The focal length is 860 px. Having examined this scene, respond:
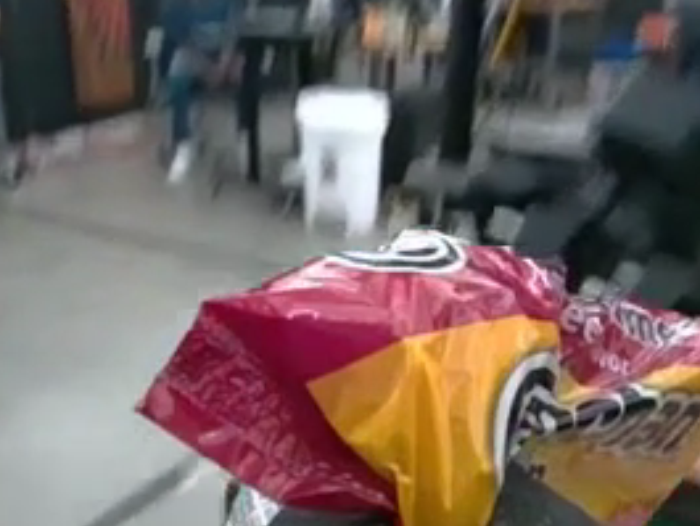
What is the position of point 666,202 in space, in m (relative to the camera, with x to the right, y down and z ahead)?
(0.134, -0.025, 0.365)

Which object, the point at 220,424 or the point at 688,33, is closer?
the point at 220,424

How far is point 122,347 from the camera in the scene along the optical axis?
9.978ft

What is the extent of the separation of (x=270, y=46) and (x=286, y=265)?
4.511 feet

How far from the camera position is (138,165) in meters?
5.512

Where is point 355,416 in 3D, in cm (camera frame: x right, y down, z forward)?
(0.0, 1.5, 8.3)

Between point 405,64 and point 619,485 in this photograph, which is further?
point 405,64

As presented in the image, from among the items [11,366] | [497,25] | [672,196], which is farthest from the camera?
[11,366]

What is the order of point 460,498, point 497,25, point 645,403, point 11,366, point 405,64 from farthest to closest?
point 405,64
point 11,366
point 497,25
point 645,403
point 460,498

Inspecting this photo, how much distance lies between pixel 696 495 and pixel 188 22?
4.501 meters

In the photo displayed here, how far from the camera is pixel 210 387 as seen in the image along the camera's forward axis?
9.1 cm

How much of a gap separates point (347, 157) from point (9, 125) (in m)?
2.323

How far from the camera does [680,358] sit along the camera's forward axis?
12.3 centimetres

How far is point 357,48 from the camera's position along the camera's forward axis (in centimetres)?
457.3

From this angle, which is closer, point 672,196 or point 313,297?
point 313,297

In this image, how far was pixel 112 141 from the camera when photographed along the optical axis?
588.4cm

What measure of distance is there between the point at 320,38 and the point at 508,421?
15.197 feet

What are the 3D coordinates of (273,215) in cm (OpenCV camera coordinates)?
(-40.5, -24.6, 451.9)

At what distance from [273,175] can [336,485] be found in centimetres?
487.4

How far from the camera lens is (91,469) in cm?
232.2

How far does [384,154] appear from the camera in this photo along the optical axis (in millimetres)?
4083

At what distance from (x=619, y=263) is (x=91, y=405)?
8.181 ft

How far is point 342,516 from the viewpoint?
7.7 cm
